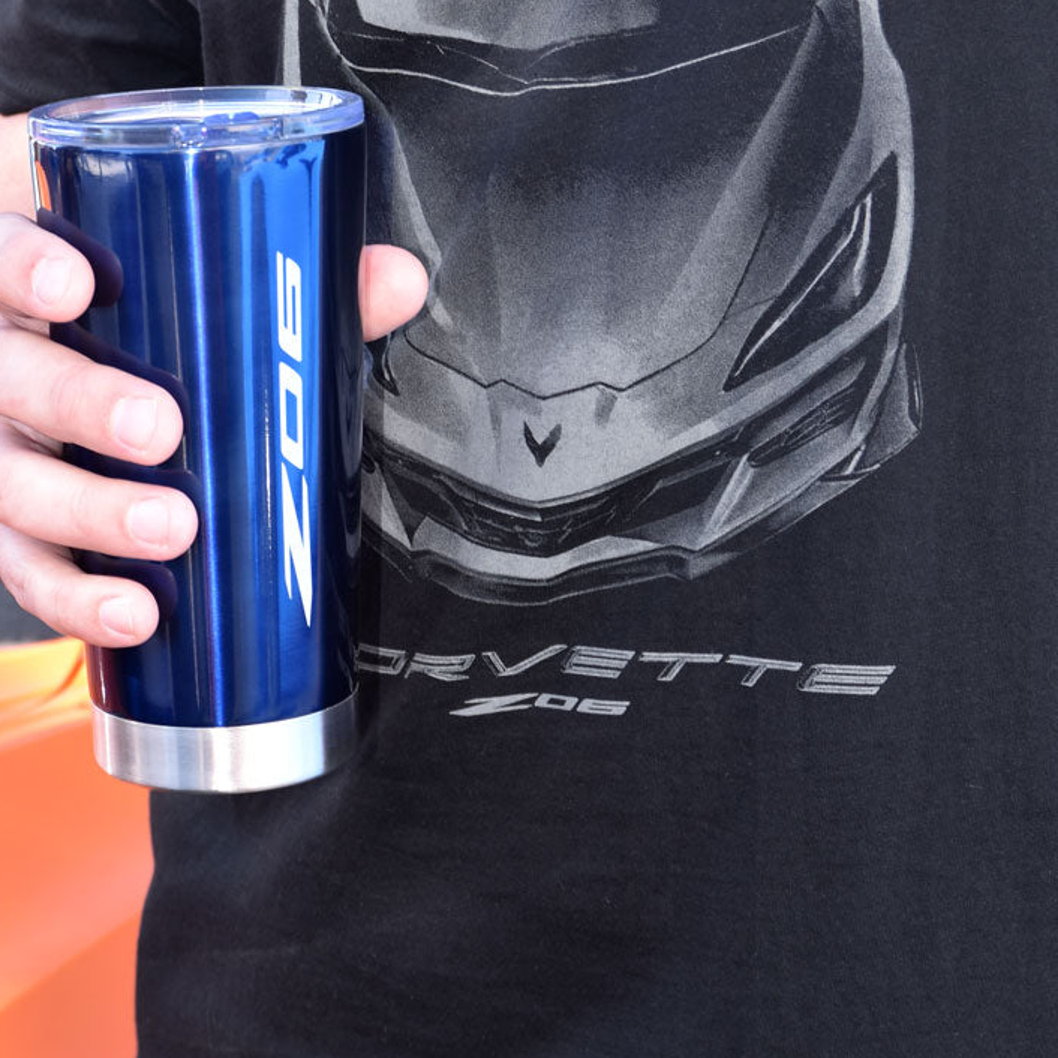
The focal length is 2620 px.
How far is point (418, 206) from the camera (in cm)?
69.2
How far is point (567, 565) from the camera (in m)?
0.683
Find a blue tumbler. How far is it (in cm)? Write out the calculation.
Location: (251, 405)
Endpoints: (209, 87), (245, 789)
Size in the image = √((245 − 209)² + (789 − 87)²) = 703 px
Real size ≈ 17.6 cm
Depth = focal length × real size ÷ size in the image = 2620 × 17.6 ÷ 703 = 65.6 cm
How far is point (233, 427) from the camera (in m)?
0.651
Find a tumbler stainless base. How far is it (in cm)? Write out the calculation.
Location: (227, 751)
Endpoints: (98, 757), (352, 745)
Size in the image = √((352 − 98)² + (757 − 745)²) = 254 px
Real size ≈ 6.7 cm
Depth = focal length × real size ÷ size in the image = 2620 × 6.7 ÷ 254 = 69.1 cm
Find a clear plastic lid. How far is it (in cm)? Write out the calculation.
Location: (197, 117)
Endpoints: (29, 126), (361, 111)
Size in the image = √((361 − 29)² + (126 − 111)²) = 332 px
Real size ≈ 8.2 cm
Depth = focal length × real size ÷ size in the image = 2620 × 8.2 ÷ 332 = 64.7 cm
